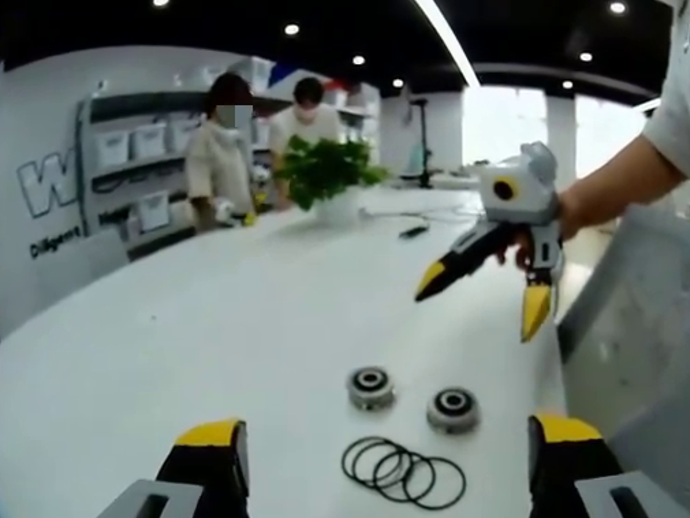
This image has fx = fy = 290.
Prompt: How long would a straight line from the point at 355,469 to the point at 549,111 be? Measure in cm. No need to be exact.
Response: It's about 563 cm.

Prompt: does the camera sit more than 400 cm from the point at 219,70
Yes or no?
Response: No.

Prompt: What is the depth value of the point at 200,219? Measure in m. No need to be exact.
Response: Close to 1.20 m.

